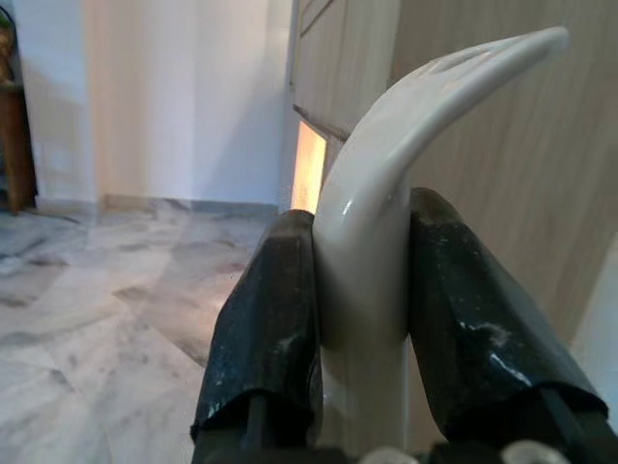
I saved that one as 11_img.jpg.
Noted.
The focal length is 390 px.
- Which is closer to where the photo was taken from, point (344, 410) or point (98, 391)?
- point (344, 410)
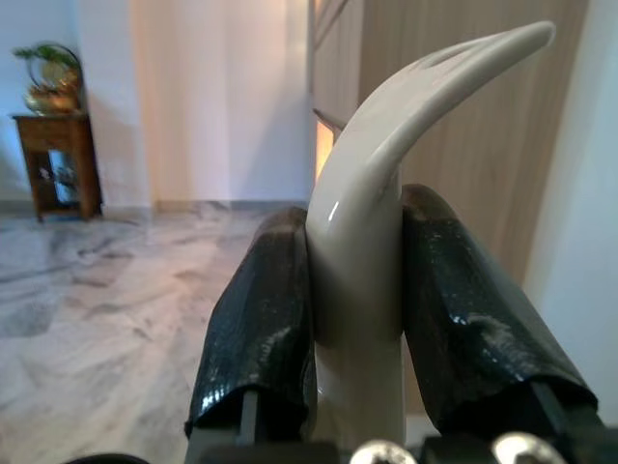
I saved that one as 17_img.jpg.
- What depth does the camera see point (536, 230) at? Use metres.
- 1.054 meters
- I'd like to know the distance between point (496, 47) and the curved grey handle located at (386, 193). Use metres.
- 0.029 meters
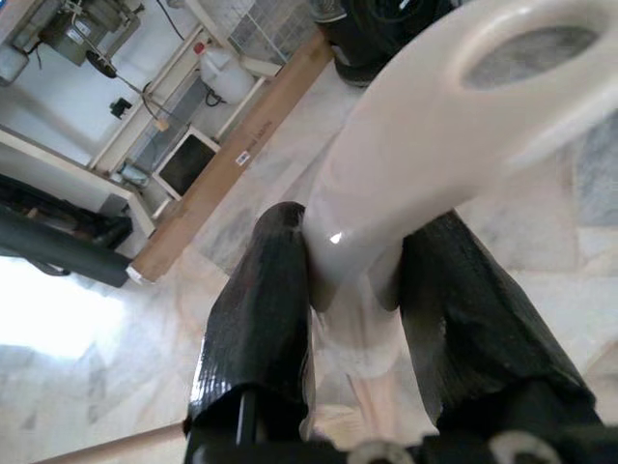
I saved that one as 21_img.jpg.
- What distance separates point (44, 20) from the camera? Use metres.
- 1.045 meters
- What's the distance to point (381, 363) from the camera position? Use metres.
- 0.110 meters
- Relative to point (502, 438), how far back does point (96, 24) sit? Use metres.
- 1.157 meters
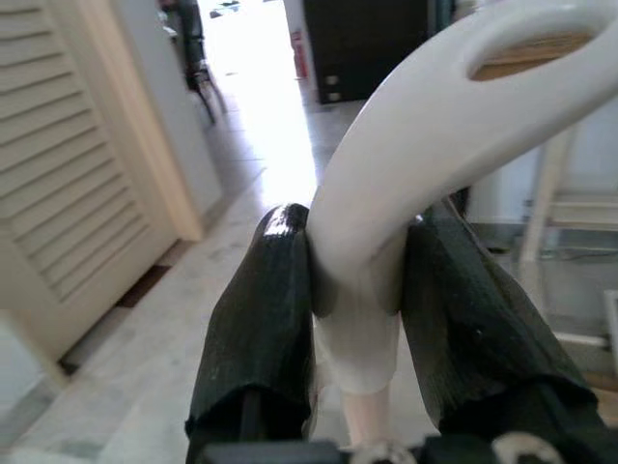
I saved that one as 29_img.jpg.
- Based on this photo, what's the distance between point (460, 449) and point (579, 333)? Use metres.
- 0.985 meters
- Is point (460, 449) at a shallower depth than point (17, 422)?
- yes
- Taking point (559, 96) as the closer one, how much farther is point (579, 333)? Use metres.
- 0.782 meters
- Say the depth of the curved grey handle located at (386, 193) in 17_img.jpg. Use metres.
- 0.073 meters
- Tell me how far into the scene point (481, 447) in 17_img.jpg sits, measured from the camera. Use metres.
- 0.066 meters
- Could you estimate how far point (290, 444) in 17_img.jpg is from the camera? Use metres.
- 0.081 meters
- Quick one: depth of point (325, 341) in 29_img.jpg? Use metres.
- 0.092 meters
